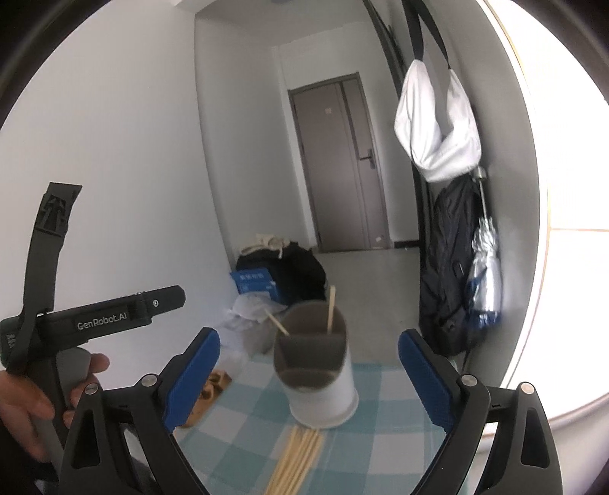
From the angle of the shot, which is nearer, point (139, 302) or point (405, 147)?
point (139, 302)

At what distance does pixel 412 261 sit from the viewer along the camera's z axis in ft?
6.614

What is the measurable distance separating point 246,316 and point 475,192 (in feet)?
4.080

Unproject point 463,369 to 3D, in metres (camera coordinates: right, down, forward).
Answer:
(0.487, 0.335, 0.581)

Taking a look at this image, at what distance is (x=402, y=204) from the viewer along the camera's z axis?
2.271m

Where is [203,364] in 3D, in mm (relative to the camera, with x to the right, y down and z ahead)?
(-46, 43, 86)

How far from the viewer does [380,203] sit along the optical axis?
2359 mm

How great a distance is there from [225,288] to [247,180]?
846 mm

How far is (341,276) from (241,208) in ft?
3.246

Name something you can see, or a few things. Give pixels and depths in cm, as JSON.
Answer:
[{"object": "white utensil holder", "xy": [318, 373], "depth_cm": 29.0}, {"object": "white bag", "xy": [437, 129], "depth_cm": 40.7}, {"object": "blue-checked tablecloth", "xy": [385, 426], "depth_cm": 28.4}]

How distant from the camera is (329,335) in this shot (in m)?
0.316

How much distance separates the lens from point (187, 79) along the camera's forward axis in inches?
38.99

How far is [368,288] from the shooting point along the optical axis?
1.680 metres

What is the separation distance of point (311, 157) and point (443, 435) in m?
2.633

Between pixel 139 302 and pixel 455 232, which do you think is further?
pixel 455 232

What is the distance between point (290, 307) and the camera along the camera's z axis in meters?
1.583

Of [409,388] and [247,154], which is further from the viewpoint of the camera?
[247,154]

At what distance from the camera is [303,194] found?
2569 millimetres
